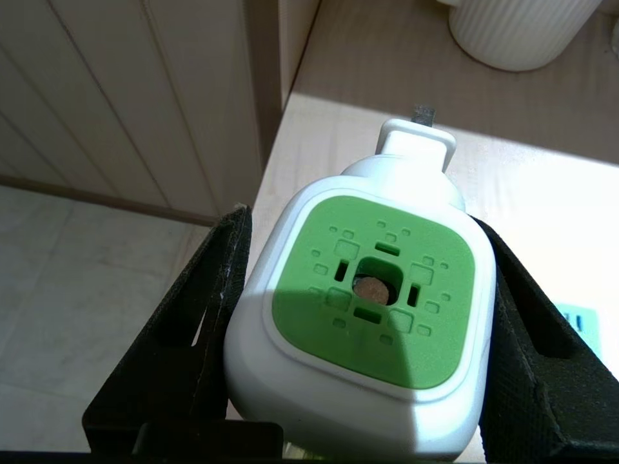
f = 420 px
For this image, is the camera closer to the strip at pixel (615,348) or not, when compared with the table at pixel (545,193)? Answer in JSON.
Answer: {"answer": true}
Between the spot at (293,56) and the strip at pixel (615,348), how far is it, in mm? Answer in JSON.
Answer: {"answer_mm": 246}
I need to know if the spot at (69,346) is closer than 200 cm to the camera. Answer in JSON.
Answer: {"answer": true}
